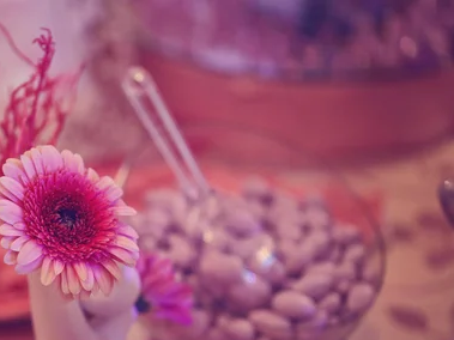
**Which one's further back, the spot at <198, 41> or the glass candy jar @ <254, 272>?**
The spot at <198, 41>

**Please tell me the depth of the pink gerbera daisy @ <61, 222> as seen from the camera.**
0.771 metres

**Depth reading at the spot at <334, 248>?**
0.969 metres

**camera to the red coral branch @ <25, 109> distance pls**
0.832 metres

**quick q: the gerbera flower center @ <68, 217> under 0.3 metres from the cam?**
No

**Estimate the distance that separates the pink gerbera daisy @ <61, 222> and the gerbera flower center @ <68, 217>.**
0.006 metres

